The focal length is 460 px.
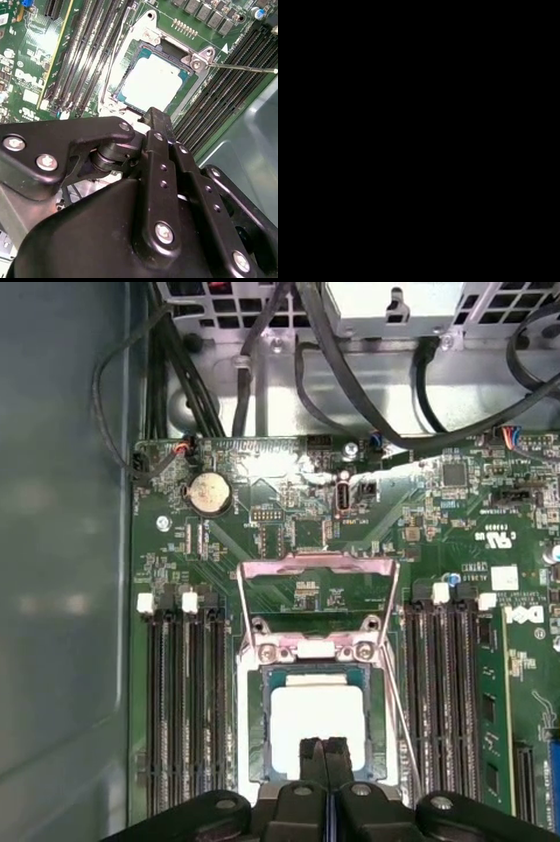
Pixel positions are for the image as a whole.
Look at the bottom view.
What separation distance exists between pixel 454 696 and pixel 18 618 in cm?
18.5

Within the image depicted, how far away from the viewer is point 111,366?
219mm

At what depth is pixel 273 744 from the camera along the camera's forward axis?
21.3 cm

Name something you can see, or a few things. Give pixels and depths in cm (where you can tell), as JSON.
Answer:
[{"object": "socket", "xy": [266, 723], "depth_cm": 22.0}, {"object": "cpu", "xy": [315, 717], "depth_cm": 21.3}, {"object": "motherboard", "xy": [276, 515], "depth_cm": 23.3}, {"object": "coin battery", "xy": [205, 493], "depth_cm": 23.0}, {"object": "load plate", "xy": [361, 565]}]

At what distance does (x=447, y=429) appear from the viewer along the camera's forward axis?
247 millimetres

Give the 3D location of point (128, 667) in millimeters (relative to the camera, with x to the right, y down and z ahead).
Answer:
(-74, 52, 227)

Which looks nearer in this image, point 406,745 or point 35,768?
point 35,768

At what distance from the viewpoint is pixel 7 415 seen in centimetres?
14.0

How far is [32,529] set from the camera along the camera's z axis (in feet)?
0.497

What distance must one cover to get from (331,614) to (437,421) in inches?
4.51

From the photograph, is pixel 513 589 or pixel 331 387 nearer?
pixel 513 589

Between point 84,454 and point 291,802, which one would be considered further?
point 84,454

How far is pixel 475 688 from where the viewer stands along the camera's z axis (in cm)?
21.5

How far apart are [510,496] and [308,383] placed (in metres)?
0.121

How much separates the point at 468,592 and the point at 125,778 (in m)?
0.184

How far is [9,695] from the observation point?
0.138m

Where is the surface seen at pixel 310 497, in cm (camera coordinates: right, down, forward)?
(1.5, -3.3, 23.4)

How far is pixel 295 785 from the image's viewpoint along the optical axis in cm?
10.8
